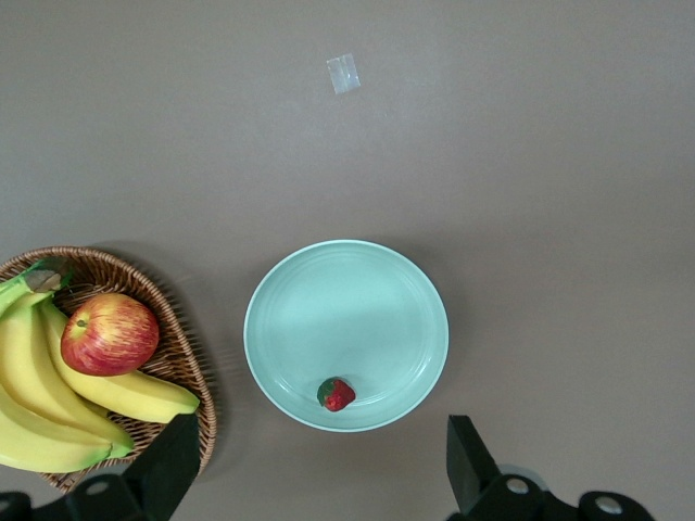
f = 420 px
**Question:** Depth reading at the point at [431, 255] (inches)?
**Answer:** approx. 16.3in

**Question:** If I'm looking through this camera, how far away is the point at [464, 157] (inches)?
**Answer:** approx. 15.6in

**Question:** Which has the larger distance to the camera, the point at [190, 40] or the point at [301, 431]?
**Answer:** the point at [301, 431]

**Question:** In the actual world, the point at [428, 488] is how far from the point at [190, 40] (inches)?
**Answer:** approx. 20.4in

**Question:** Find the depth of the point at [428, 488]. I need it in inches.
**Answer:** approx. 18.5in

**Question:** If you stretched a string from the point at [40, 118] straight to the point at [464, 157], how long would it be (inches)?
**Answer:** approx. 15.6in

